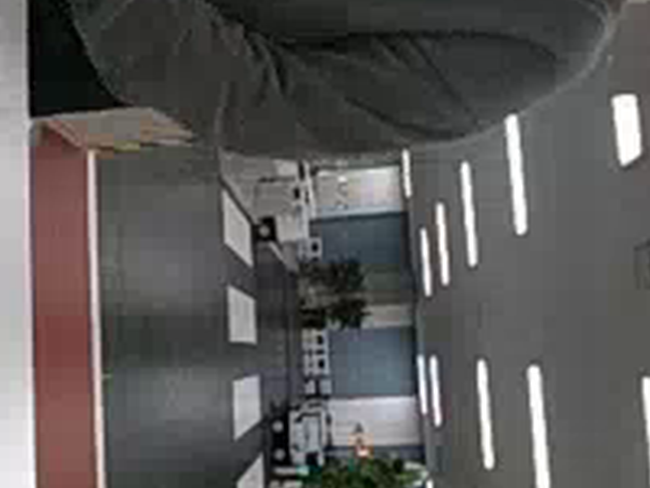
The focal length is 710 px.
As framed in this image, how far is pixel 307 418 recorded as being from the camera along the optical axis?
31.961 feet

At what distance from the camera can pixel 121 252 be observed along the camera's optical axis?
3519 millimetres

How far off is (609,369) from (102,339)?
3.218m

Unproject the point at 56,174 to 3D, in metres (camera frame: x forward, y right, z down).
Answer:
(2.720, -1.075, -0.283)

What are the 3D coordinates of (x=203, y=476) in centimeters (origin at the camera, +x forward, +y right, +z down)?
(512.7, -91.7, 174.3)

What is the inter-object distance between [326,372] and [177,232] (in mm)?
6899

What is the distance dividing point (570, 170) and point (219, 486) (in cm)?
360.7

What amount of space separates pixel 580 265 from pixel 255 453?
14.013 ft

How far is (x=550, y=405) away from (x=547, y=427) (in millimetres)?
235

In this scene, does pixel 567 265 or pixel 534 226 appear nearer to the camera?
pixel 567 265

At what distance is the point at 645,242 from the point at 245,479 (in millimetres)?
4543

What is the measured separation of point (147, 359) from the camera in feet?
12.731

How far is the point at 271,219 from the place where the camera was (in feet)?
30.279

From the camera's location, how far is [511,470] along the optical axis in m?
7.616

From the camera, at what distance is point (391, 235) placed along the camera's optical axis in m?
11.013

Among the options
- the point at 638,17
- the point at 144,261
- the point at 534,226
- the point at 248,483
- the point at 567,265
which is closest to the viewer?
the point at 638,17

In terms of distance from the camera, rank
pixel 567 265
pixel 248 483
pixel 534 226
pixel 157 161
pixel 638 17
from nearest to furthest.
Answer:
pixel 638 17 → pixel 157 161 → pixel 567 265 → pixel 534 226 → pixel 248 483

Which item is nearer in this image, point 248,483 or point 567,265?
point 567,265

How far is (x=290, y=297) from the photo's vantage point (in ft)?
37.107

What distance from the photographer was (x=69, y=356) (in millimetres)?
2720

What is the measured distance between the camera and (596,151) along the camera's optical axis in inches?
188.76

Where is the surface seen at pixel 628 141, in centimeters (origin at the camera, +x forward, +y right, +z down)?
(415.6, 161.7, -54.6)

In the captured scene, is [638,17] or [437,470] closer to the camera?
[638,17]
